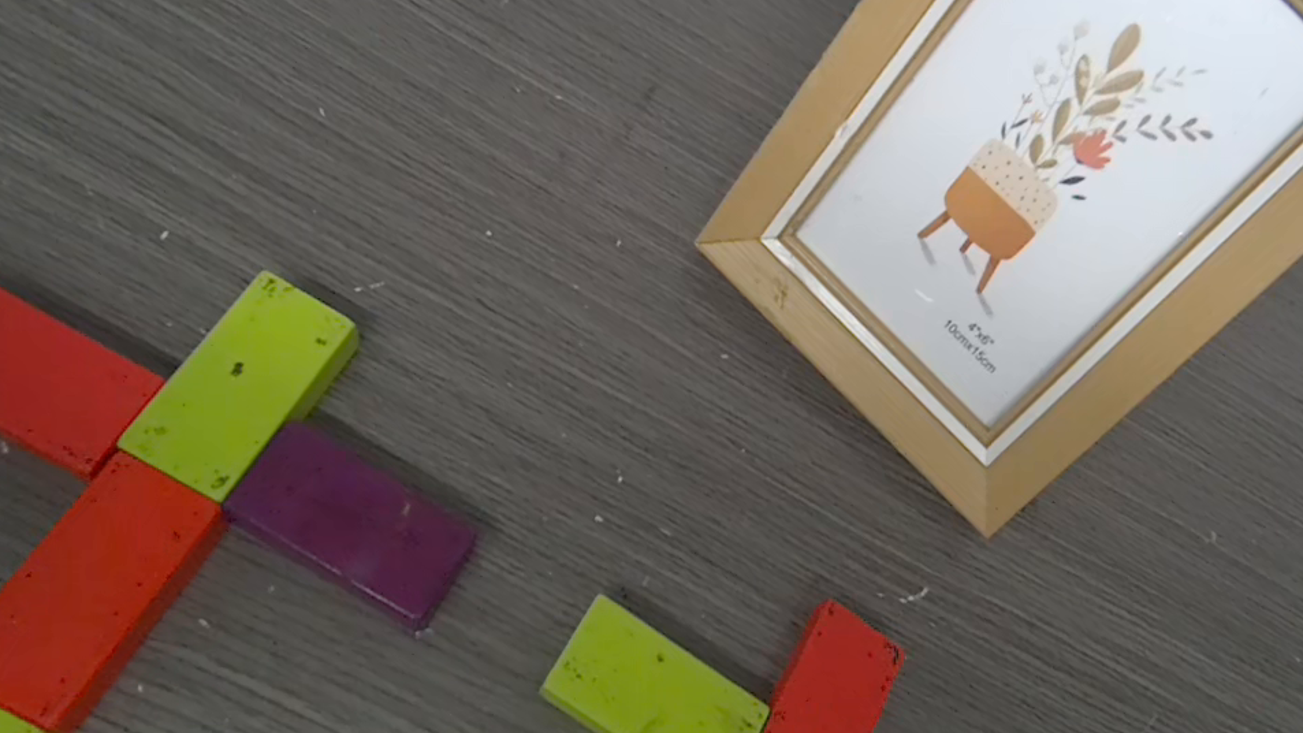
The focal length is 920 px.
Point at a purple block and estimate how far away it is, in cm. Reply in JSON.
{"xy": [313, 501], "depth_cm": 24.7}
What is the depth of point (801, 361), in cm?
33.3
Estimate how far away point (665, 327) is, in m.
0.32
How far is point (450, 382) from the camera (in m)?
0.29
